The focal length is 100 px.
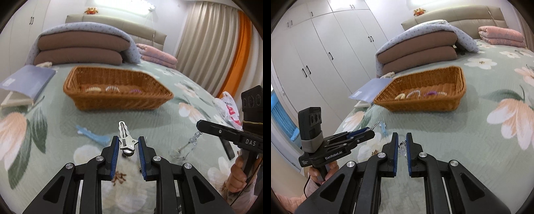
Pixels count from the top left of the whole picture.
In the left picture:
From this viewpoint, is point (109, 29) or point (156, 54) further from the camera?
point (156, 54)

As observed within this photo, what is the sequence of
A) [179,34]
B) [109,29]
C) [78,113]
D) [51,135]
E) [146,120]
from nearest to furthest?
1. [51,135]
2. [78,113]
3. [146,120]
4. [109,29]
5. [179,34]

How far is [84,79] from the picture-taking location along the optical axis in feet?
1.000

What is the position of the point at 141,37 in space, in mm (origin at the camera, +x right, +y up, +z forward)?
(222, 1364, 1460)

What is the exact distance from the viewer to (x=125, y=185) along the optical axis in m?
0.127

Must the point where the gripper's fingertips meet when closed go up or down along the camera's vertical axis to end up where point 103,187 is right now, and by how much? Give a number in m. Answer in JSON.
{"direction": "down", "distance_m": 0.074}

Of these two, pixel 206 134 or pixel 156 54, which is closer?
pixel 206 134

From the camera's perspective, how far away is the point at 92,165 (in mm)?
69

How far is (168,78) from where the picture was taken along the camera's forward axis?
725mm

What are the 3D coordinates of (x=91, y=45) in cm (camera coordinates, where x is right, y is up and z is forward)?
(-23.2, 42.1, 49.7)

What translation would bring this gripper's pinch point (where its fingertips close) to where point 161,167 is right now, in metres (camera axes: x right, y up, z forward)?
(0.025, -0.007, -0.062)

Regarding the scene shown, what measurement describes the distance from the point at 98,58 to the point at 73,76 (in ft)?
1.349

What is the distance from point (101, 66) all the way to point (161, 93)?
42.7 cm

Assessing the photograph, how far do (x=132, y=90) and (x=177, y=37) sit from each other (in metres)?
2.488

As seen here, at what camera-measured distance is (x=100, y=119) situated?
222 millimetres

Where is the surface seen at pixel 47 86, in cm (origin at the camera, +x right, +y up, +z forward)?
(-29.7, 9.7, 26.9)

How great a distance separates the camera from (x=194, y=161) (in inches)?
7.19

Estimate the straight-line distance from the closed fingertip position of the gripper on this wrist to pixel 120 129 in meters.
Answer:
0.018

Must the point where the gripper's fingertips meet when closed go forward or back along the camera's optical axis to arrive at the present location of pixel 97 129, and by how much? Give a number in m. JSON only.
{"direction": "forward", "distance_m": 0.067}

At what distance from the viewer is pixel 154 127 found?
0.805 feet

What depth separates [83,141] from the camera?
168 mm

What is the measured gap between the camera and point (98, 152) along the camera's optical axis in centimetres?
16.0

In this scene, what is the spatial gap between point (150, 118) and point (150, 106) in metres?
0.035

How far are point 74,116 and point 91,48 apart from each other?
52.3 cm

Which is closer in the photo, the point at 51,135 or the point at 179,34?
the point at 51,135

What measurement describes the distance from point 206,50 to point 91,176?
7.204 ft

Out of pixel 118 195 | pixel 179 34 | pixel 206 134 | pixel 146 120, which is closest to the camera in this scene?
pixel 118 195
